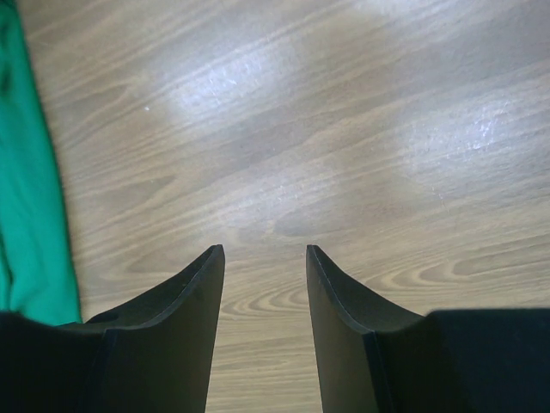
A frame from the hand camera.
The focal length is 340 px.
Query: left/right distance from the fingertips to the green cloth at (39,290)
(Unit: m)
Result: 0.252 m left
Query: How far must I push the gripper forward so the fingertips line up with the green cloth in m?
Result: approximately 0.086 m
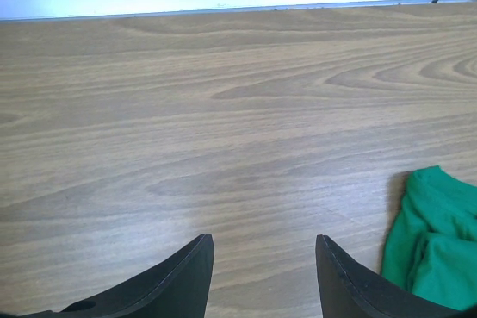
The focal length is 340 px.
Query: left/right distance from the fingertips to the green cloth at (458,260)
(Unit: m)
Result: 0.153 m right
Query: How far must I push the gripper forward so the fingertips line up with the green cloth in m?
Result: approximately 0.056 m
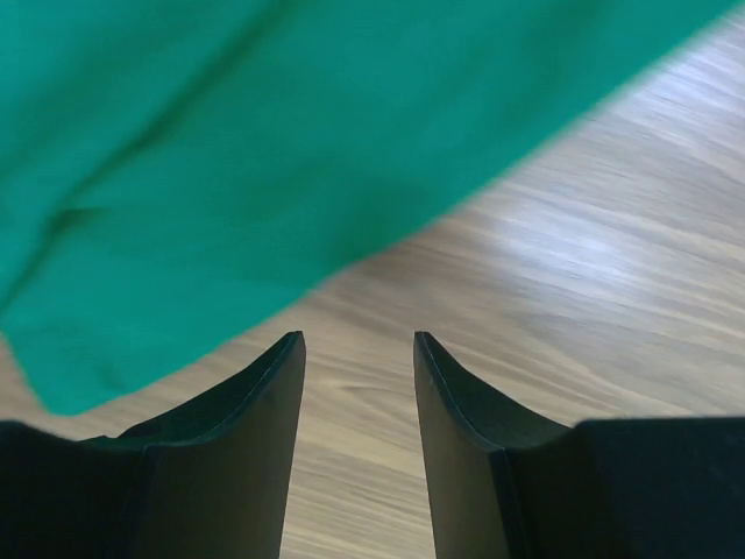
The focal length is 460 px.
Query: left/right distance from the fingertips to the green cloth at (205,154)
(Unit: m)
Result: 0.053 m left
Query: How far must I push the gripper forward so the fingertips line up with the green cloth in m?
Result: approximately 0.057 m
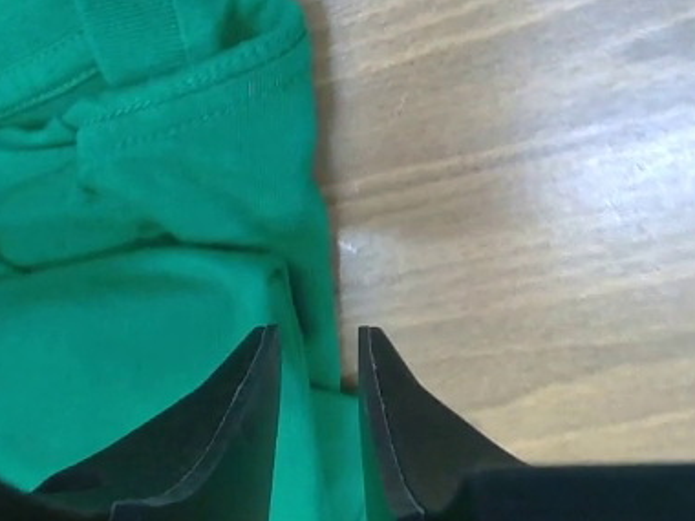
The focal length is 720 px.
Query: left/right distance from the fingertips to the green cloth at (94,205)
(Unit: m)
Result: 0.054 m left
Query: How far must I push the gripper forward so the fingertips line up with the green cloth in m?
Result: approximately 0.038 m
